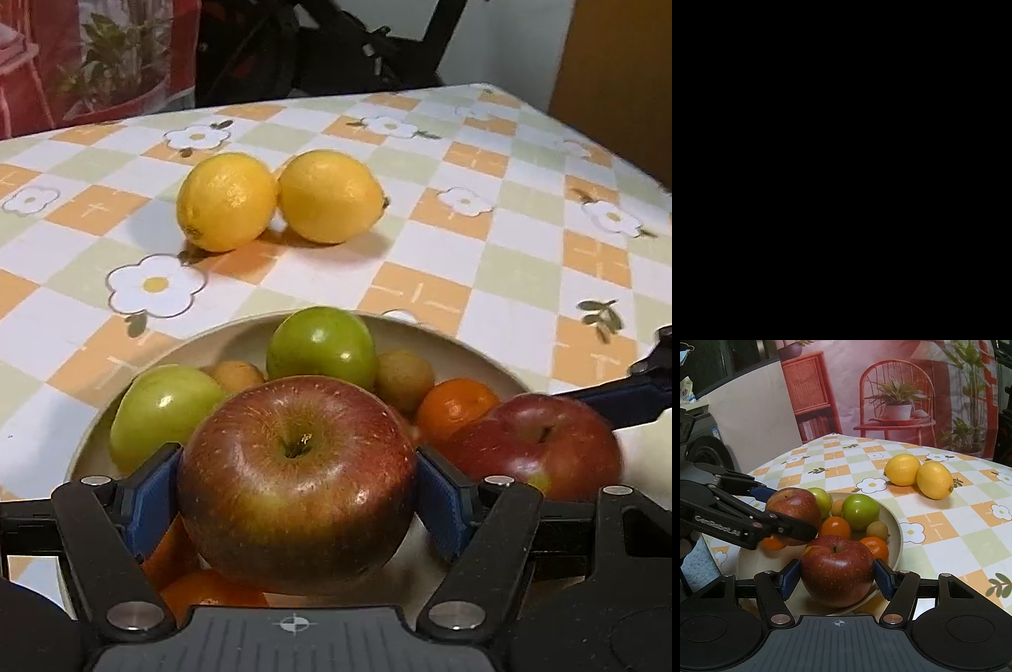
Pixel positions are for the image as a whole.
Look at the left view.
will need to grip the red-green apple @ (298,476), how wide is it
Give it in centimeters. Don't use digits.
Six centimetres
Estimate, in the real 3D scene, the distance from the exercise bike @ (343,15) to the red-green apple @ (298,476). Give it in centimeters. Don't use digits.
One hundred twenty-one centimetres
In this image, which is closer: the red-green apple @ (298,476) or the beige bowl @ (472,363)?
The red-green apple
